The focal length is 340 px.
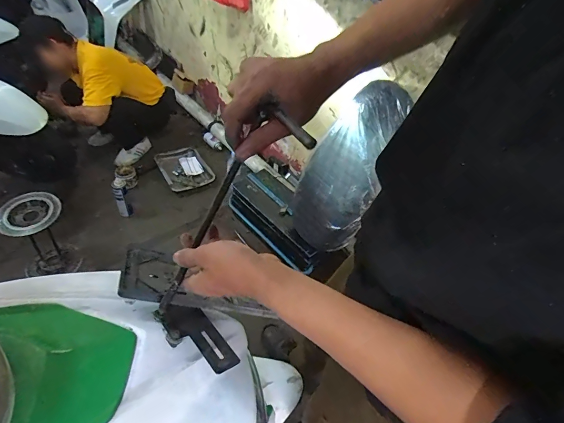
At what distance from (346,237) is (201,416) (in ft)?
3.153

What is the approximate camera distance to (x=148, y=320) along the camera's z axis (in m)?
0.450

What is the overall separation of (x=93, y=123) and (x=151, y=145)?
1.472 ft

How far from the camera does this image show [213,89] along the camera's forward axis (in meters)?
2.243

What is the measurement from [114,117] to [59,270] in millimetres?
857

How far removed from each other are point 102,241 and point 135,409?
1253 millimetres

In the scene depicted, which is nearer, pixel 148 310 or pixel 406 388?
pixel 406 388

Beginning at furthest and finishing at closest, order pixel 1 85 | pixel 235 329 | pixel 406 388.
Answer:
pixel 1 85 → pixel 235 329 → pixel 406 388

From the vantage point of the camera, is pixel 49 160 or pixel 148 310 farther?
pixel 49 160

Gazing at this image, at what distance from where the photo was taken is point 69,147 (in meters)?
1.767

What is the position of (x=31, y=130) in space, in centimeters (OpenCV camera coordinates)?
(-110.8, -35.8, 143.2)

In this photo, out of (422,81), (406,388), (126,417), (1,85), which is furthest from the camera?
(1,85)

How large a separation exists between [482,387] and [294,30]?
1583 mm

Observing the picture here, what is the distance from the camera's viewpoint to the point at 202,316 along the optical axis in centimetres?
47.9

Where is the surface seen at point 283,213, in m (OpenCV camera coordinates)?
(0.006, 0.007, 1.556)

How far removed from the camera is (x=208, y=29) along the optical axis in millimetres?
1982

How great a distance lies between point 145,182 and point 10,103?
67.3 cm

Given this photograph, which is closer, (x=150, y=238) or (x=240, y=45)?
(x=150, y=238)

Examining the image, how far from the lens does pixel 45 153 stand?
5.389 ft

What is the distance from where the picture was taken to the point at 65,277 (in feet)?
1.611

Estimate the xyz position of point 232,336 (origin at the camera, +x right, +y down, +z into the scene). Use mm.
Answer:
(-83, 208, 560)

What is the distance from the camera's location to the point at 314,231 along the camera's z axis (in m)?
1.402

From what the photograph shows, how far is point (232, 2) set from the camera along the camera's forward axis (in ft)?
5.449
